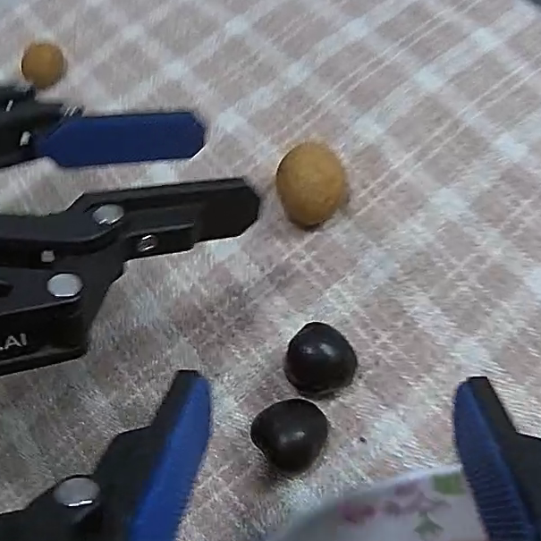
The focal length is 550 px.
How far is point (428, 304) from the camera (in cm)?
19.9
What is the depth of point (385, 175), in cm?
22.2
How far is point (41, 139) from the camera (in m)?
0.157
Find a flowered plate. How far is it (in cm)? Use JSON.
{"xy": [287, 539], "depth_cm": 14.0}
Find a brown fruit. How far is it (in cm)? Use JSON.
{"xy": [312, 194], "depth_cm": 20.2}
